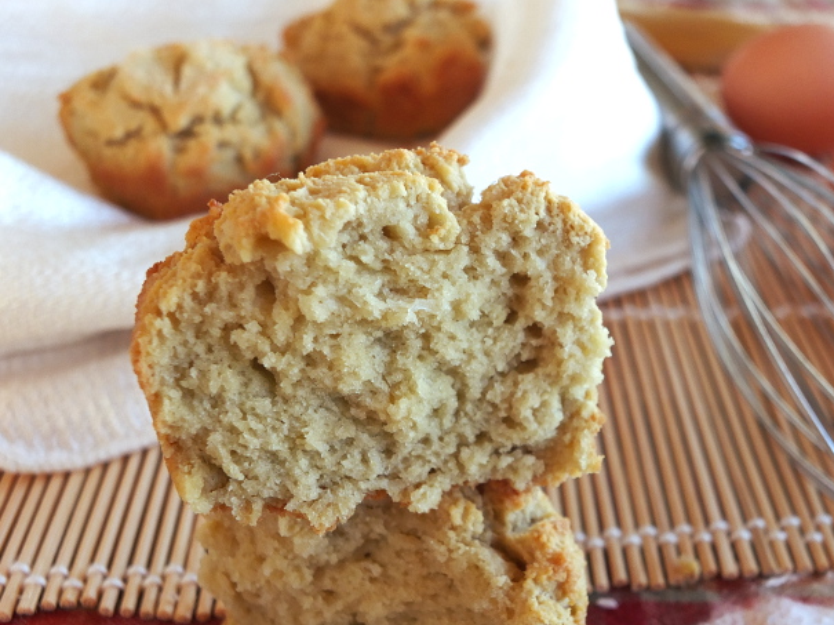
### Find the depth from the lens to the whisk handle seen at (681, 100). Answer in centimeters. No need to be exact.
32 centimeters

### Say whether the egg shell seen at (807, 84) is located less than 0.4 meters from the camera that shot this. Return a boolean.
True

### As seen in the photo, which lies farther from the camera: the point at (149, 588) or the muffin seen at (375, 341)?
The point at (149, 588)

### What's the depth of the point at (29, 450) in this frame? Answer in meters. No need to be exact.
0.25 meters

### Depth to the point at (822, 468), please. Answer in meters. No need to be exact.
0.27 meters

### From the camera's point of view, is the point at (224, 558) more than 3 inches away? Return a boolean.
True

